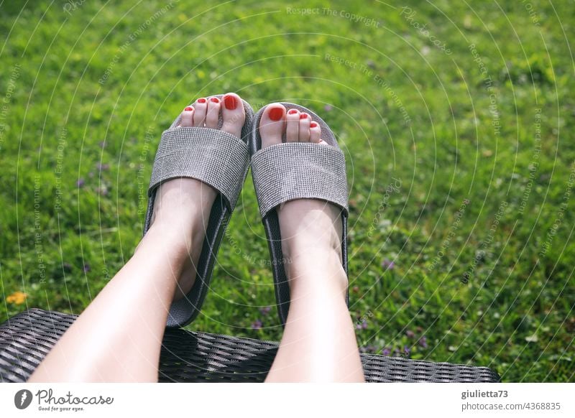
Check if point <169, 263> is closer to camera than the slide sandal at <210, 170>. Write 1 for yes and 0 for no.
1
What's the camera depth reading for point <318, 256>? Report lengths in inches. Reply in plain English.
That's 28.8 inches.
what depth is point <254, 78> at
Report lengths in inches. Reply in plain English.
42.4 inches.
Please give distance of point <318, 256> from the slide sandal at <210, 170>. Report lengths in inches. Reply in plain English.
It comes to 6.2 inches.
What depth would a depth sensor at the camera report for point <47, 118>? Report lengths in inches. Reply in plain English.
Looks like 40.2 inches.
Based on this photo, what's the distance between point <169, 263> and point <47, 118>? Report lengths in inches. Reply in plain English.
Close to 16.4 inches.
